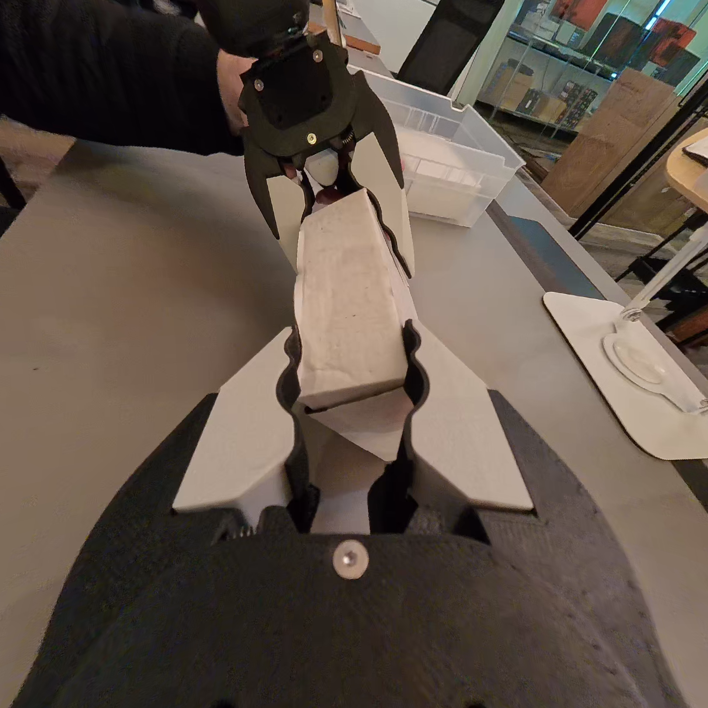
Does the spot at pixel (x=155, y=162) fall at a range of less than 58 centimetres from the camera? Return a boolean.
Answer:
true
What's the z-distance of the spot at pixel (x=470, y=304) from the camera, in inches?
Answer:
The spot at pixel (x=470, y=304) sits about 13.8 inches away.
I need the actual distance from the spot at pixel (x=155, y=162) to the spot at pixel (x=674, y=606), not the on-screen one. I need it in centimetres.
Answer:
It comes to 62.1 centimetres.
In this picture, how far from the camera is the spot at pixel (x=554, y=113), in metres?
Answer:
Depth: 4.287 metres.
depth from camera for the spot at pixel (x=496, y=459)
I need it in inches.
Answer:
The camera is 2.8 inches from the spot at pixel (x=496, y=459).
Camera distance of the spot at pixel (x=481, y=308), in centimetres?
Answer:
It's roughly 35.3 centimetres from the lens.
